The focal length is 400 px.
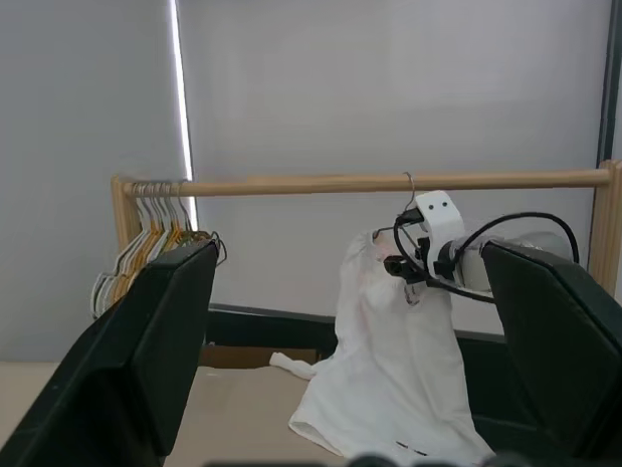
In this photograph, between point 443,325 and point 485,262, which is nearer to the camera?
point 485,262

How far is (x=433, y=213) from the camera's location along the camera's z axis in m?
0.432

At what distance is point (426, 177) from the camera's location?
1.939 feet

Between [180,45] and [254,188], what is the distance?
828 mm

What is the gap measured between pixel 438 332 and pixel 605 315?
0.476 m

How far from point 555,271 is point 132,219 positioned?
26.73 inches

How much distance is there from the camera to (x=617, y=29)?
3.036 ft

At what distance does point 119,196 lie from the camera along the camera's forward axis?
2.134 feet

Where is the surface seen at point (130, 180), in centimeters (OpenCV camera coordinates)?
(-30.1, -8.9, 65.6)

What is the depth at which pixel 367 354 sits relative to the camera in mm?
574

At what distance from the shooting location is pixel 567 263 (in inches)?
3.13

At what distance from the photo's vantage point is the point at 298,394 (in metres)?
0.613

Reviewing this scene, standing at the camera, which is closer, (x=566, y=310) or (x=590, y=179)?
(x=566, y=310)

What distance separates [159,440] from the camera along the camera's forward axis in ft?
0.230

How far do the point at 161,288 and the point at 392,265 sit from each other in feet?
1.462

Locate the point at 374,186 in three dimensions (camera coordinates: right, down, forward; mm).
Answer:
(98, -74, 625)

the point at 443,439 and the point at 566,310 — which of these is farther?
the point at 443,439

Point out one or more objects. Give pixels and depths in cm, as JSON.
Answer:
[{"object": "shorts", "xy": [392, 372], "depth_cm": 54.2}]
